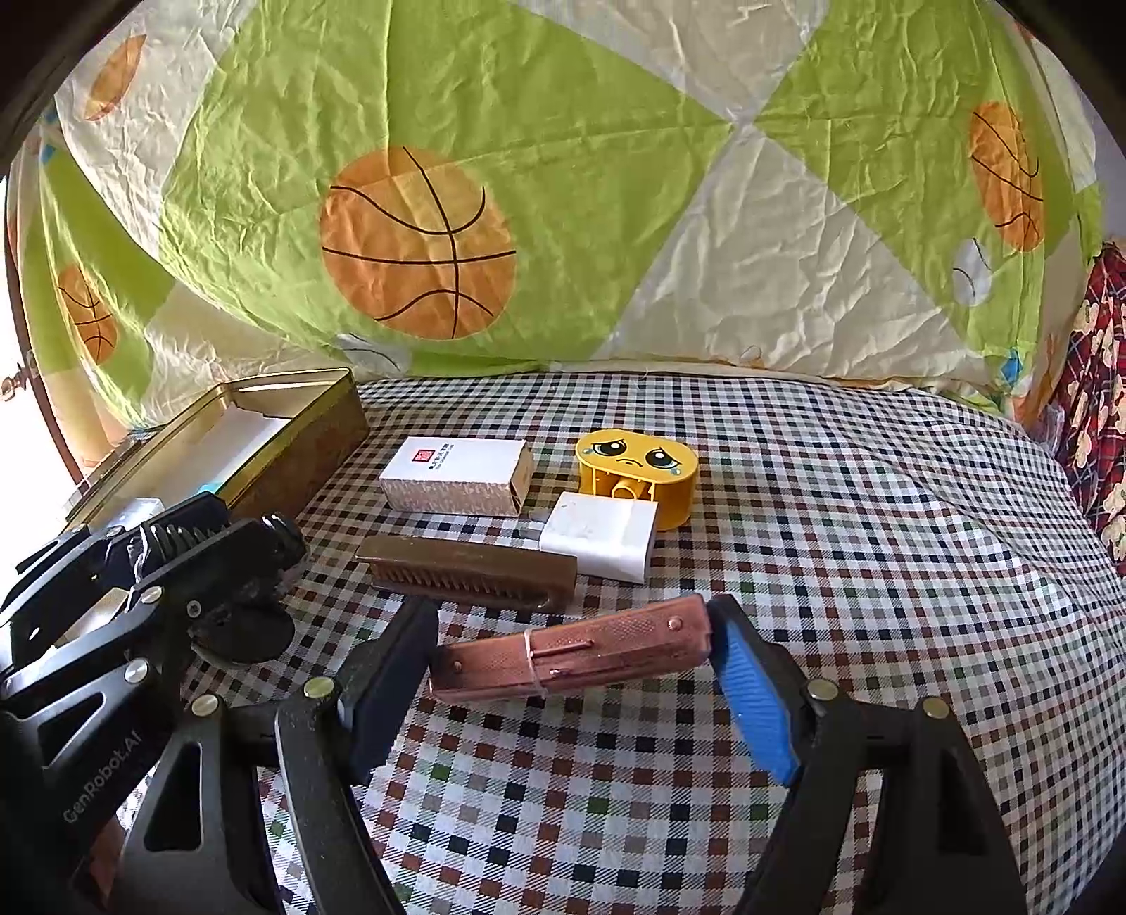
Operator: how far is the white charger from the camera along each axis (x right, y down, z forward)? give three numbers in cm.
Robot: (1.7, 2.2, 18.4)
Operator: Where is the brown comb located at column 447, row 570 located with respect to the camera? Answer as x, y, z in cm, with axes x right, y down, z forward.
Robot: (-5.0, 3.6, 17.3)
